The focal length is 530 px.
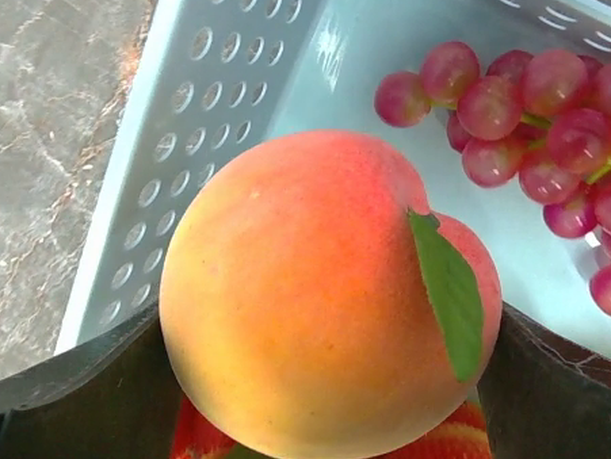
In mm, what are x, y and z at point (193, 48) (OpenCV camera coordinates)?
(-28, -46, 135)

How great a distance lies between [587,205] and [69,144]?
0.213 metres

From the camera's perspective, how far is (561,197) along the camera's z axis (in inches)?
6.10

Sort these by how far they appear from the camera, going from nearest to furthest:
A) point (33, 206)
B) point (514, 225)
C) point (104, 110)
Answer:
1. point (514, 225)
2. point (104, 110)
3. point (33, 206)

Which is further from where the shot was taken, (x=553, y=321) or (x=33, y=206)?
(x=33, y=206)

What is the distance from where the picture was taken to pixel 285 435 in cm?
9.9

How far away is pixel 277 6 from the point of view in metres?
0.160

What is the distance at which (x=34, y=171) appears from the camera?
9.99 inches

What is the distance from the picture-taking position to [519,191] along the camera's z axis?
0.606 ft

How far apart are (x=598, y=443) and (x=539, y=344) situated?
1.45 inches

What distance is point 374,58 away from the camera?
0.191m

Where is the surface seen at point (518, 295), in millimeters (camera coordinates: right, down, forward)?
(80, 25, 194)

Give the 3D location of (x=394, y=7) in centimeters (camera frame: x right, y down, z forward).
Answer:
(3.1, -7.8, 18.4)

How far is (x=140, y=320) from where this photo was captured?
4.54 inches

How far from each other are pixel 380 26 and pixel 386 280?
0.409ft

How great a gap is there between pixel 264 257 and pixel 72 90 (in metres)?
0.181

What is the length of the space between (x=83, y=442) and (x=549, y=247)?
16.6 cm

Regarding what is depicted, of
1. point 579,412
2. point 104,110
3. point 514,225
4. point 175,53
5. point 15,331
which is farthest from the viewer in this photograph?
point 15,331

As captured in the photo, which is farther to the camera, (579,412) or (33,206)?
(33,206)

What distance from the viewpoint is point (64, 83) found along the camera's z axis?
23.5 centimetres

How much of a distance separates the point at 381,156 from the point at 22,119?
0.672 feet

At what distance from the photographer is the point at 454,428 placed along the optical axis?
0.536 feet
